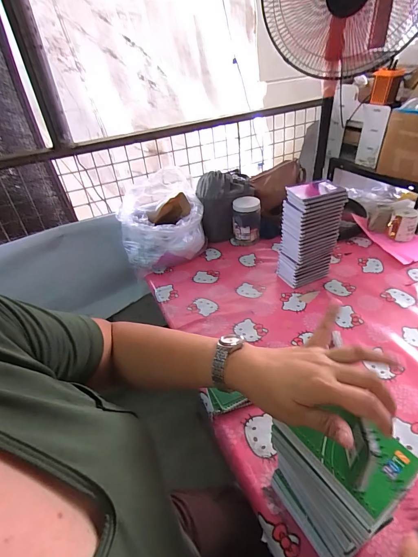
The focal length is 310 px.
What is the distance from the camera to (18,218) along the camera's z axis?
0.994 m

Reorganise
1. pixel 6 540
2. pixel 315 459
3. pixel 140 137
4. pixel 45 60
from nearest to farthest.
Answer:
pixel 6 540 < pixel 315 459 < pixel 45 60 < pixel 140 137

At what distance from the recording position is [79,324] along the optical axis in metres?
0.371

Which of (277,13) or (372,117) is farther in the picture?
(372,117)

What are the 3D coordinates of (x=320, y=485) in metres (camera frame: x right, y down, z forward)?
(0.120, 0.225, 0.336)

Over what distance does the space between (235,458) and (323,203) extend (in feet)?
2.021

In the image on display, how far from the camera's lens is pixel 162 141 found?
1.595 m

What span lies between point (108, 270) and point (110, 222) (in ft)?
0.648

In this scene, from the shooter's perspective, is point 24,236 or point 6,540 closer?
point 6,540

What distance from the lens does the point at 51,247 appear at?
1.074 metres

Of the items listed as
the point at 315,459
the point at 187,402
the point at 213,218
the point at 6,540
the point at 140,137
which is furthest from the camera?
the point at 187,402

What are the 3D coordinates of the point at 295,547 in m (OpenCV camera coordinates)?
(0.126, 0.393, 0.451)

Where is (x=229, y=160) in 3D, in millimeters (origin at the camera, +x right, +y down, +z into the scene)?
(82, -473, 1238)

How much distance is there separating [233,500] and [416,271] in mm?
821

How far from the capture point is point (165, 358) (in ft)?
1.240

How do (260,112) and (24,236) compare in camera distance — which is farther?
(260,112)

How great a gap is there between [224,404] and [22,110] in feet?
3.630

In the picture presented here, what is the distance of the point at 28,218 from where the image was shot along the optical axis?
1.012 meters

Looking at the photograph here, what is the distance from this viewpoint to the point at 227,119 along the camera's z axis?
1.131 m

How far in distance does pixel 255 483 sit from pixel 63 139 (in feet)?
3.191

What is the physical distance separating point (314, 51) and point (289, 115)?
0.399 m

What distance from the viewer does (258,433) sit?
0.594m

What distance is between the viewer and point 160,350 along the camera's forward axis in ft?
1.255
